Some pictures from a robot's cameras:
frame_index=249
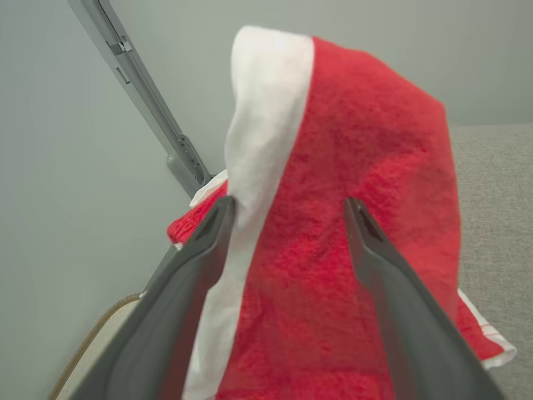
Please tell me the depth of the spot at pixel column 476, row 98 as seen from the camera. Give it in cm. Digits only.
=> 47.3
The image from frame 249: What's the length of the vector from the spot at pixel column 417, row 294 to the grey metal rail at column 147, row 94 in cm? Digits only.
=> 70.9
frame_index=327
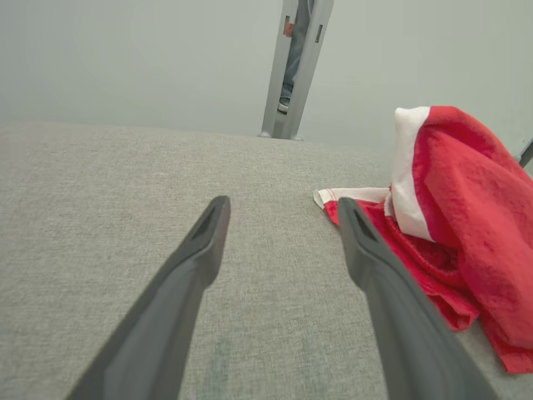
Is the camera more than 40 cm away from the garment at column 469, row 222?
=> No
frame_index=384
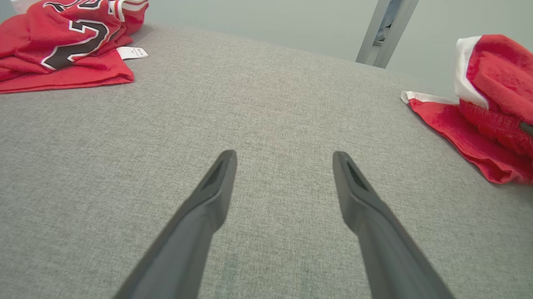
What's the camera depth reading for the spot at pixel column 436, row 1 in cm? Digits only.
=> 57.5
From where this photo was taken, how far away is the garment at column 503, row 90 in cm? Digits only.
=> 22.1
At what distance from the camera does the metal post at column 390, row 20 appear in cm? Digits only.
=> 62.7
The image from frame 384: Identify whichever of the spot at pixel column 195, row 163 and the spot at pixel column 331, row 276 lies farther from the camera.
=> spot at pixel column 195, row 163
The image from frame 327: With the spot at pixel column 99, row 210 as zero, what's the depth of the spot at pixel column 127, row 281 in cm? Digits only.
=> -4.0
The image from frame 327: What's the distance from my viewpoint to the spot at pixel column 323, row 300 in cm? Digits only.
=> 18.4
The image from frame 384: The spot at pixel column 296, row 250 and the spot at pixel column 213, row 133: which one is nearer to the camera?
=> spot at pixel column 296, row 250
